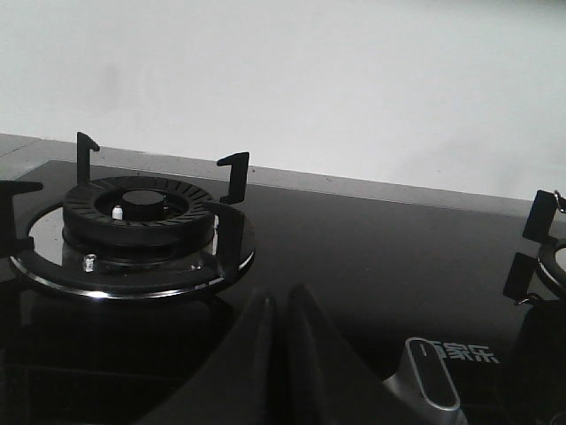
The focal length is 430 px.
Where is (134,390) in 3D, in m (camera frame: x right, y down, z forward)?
(-0.069, 0.090, 0.204)

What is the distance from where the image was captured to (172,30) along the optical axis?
0.535 metres

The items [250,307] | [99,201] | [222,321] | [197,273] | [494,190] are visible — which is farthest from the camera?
[494,190]

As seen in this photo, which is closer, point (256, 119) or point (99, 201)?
point (99, 201)

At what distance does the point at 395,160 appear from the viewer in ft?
1.989

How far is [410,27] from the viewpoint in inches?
21.55

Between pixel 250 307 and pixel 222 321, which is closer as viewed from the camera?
pixel 250 307

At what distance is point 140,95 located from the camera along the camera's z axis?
0.560 metres

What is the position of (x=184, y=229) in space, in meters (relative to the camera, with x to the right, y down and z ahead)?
(-0.068, 0.024, 0.300)

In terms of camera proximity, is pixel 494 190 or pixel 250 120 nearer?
pixel 250 120

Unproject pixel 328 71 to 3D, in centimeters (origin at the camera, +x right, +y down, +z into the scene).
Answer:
(5.8, -15.8, 56.0)

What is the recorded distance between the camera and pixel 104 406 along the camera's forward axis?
19.3cm

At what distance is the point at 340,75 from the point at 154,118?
0.815ft

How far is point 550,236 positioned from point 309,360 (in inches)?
16.78

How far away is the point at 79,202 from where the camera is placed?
0.310m

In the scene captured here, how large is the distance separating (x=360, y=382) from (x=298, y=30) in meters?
0.528

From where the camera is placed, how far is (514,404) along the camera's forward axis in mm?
229

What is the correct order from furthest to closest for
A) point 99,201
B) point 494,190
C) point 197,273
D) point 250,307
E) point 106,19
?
point 494,190 > point 106,19 > point 99,201 > point 197,273 > point 250,307

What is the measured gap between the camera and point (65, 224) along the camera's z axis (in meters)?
0.301

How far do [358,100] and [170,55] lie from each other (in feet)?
0.808

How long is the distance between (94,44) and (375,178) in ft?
1.317

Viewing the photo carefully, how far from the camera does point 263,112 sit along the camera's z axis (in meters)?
0.574

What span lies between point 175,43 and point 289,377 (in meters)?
0.513
